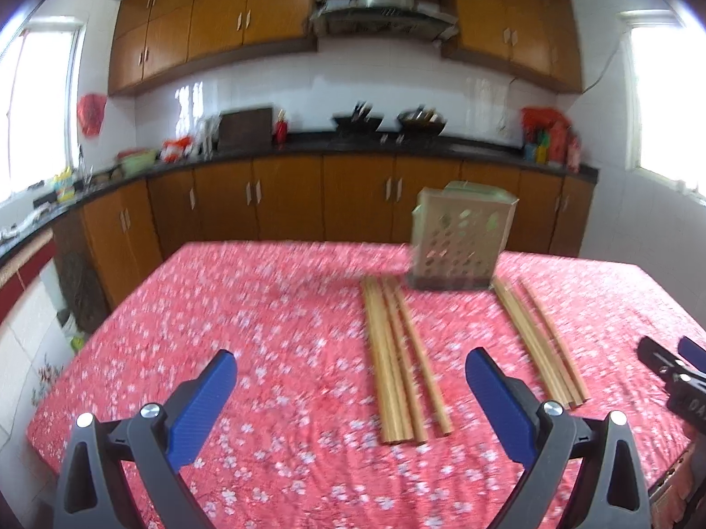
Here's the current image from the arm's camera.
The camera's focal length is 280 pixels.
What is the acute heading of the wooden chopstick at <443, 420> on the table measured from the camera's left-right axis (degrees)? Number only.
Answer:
85
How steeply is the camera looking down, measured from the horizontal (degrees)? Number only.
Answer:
27
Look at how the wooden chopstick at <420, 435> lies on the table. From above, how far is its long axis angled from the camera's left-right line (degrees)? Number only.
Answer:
88
